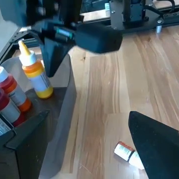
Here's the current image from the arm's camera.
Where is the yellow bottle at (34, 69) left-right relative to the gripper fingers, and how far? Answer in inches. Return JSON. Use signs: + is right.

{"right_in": -3.4}

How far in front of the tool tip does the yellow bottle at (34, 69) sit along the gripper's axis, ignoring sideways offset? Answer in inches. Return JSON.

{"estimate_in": 6.7}

